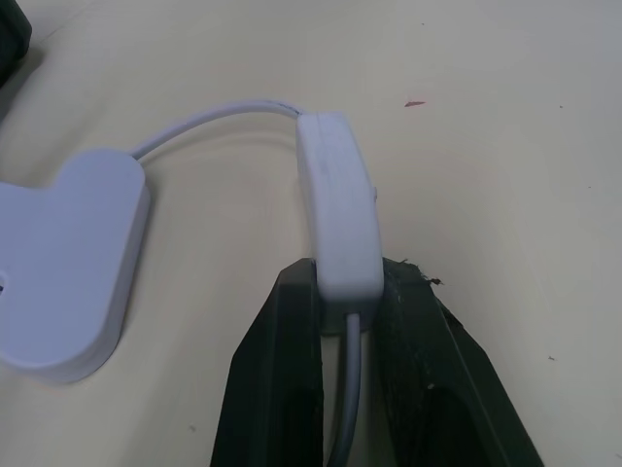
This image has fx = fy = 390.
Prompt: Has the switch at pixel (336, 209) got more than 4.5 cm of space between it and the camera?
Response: Yes

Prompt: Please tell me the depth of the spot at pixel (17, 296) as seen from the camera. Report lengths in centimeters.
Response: Roughly 9.5 cm

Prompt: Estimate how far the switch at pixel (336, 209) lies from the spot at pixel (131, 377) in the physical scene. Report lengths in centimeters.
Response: Roughly 6.8 cm

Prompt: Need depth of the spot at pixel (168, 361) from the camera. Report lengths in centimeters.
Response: Roughly 9.8 cm

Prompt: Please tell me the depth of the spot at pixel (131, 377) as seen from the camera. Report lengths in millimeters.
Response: Roughly 98 mm

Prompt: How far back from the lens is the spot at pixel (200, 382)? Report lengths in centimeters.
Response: Roughly 9.4 cm

